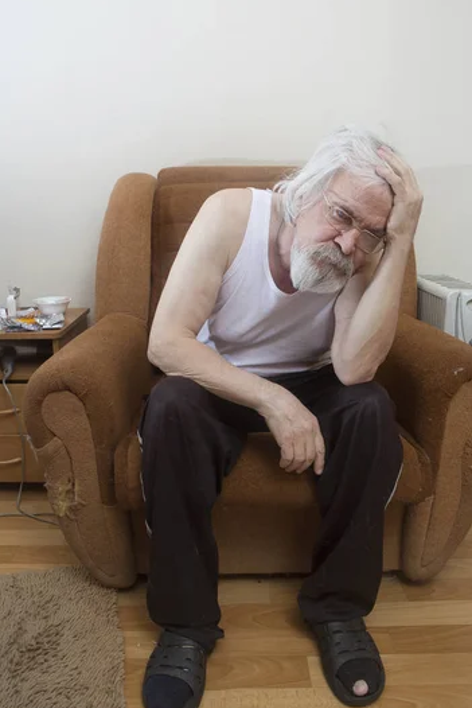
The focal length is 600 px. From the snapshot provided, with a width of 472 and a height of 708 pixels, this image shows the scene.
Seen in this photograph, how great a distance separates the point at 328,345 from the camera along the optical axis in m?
1.32

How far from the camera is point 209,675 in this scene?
1.16 metres

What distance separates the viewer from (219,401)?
1216 millimetres

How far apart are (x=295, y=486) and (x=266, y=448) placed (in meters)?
0.09

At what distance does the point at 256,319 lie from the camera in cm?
125

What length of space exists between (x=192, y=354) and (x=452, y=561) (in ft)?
2.91

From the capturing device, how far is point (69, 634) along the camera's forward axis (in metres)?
1.24

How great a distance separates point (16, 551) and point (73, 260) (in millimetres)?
890

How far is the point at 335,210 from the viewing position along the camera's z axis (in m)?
1.06

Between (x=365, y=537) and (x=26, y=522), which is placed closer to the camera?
(x=365, y=537)

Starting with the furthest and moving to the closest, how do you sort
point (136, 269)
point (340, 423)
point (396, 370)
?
point (136, 269) > point (396, 370) > point (340, 423)

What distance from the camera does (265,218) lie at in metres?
1.19

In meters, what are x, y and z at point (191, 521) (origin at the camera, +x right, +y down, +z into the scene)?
(-0.08, 0.31, 1.10)

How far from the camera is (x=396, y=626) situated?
1.28 meters

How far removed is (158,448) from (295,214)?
502 millimetres

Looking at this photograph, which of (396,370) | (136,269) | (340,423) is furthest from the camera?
(136,269)

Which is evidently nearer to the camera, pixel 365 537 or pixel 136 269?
pixel 365 537

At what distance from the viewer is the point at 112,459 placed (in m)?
1.21

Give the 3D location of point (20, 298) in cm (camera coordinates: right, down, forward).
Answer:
(-71, -18, 196)

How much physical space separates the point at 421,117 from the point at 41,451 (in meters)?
1.46

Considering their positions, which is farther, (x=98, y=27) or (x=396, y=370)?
(x=98, y=27)

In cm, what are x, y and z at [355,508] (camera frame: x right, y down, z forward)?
(22, 29, 112)

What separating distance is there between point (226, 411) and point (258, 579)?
479 millimetres
